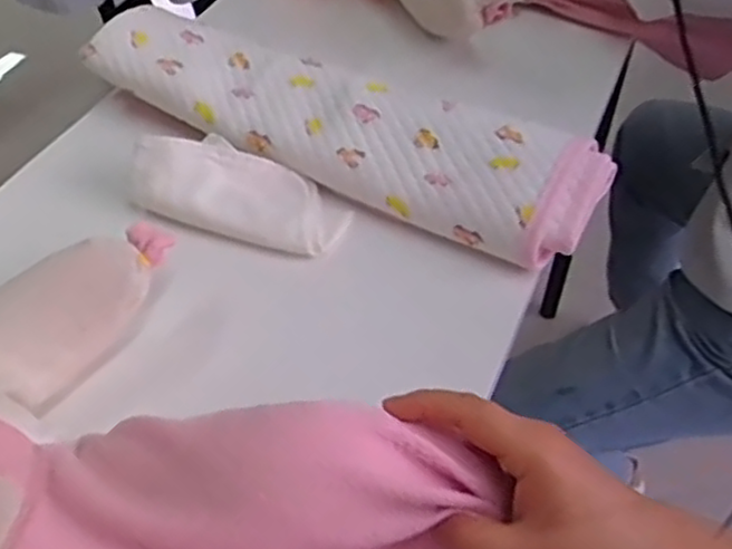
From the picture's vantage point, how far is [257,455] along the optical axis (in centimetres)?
32.7

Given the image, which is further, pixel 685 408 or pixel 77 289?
pixel 685 408

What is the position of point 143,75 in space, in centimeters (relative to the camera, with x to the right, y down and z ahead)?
(-17.5, -15.7, 61.3)

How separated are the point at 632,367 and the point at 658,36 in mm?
320

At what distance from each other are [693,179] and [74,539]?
923 mm

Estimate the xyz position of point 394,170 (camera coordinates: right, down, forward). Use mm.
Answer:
(20, -74, 548)

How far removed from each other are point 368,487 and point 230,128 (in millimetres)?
350

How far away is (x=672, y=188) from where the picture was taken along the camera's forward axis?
1.070 metres

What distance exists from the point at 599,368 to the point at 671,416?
8.2cm

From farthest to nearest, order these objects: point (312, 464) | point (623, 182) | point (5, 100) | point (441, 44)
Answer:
point (5, 100) > point (623, 182) > point (441, 44) > point (312, 464)

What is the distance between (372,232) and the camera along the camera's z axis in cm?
55.1

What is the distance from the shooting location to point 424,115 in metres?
0.566

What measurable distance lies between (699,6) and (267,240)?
1.360ft

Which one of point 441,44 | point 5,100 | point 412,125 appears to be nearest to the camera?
point 412,125

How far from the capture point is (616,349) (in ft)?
2.613

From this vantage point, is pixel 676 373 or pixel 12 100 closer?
pixel 676 373

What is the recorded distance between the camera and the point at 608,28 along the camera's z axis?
2.399ft

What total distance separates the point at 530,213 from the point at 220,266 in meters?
0.208

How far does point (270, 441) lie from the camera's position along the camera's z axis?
0.328m

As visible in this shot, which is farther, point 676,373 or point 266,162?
point 676,373

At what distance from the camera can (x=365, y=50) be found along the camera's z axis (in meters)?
0.792

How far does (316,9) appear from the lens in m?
0.811

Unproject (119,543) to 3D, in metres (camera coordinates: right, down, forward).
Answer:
(-0.105, 0.115, 0.333)
